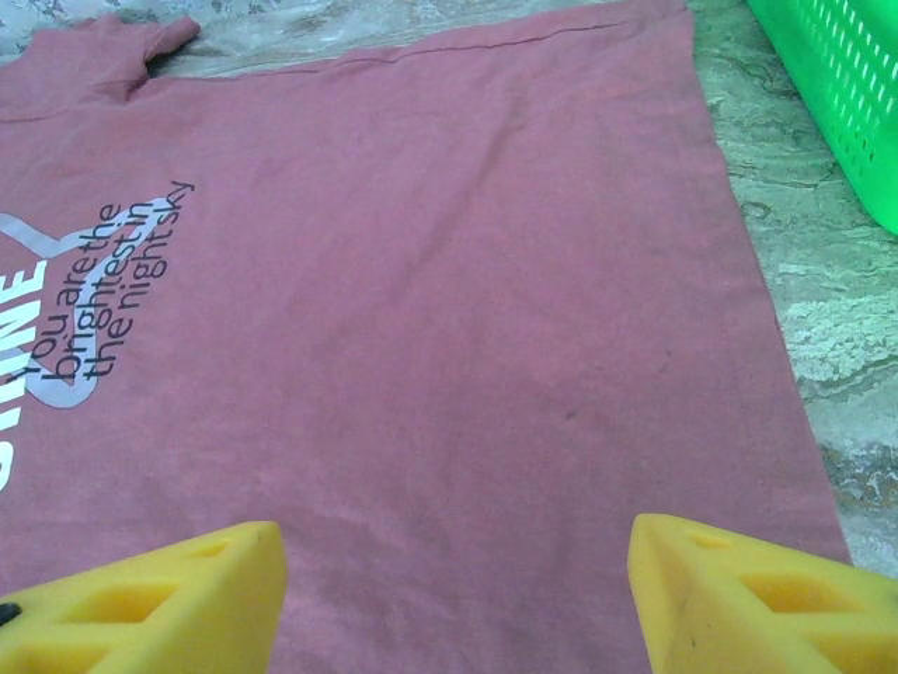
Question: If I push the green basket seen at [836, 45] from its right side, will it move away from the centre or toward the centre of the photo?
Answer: Toward the centre

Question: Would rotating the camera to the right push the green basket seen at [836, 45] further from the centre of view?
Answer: No

